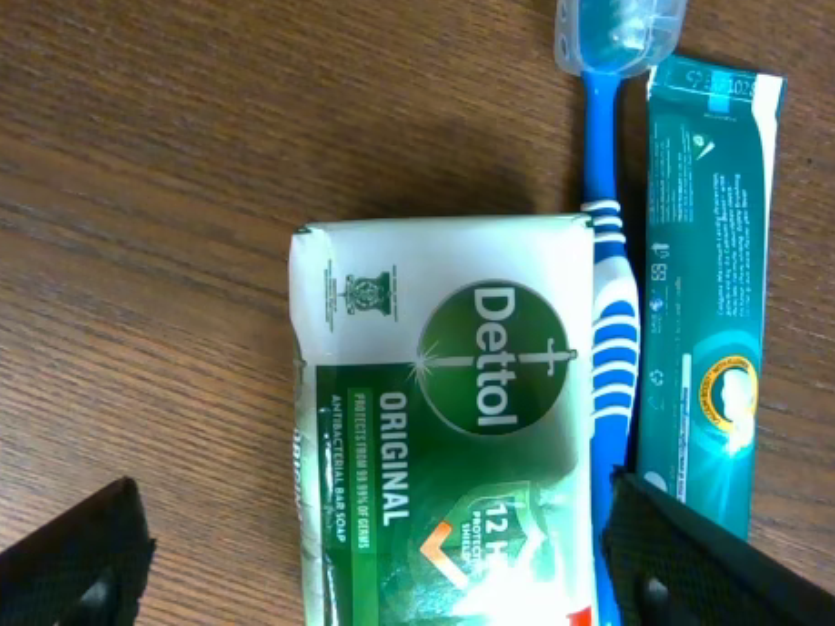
What translation, sideways and vertical only, points the jaws at the teal toothpaste tube @ (714,104), in inches?
Answer: right by 2.8 inches, up by 2.2 inches
